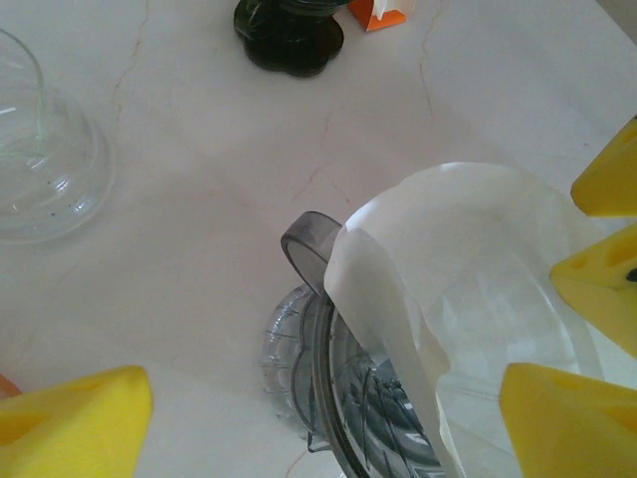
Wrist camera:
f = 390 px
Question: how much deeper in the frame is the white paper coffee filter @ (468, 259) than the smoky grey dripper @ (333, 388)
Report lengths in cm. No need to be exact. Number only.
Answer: 3

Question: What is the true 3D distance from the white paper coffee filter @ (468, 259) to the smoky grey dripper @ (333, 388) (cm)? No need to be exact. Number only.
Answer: 7

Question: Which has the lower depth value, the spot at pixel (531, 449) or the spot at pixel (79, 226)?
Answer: spot at pixel (531, 449)

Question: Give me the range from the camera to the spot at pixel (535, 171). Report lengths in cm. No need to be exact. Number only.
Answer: 37

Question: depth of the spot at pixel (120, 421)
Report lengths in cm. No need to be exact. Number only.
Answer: 8

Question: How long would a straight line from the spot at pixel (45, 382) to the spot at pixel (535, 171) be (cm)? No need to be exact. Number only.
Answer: 43

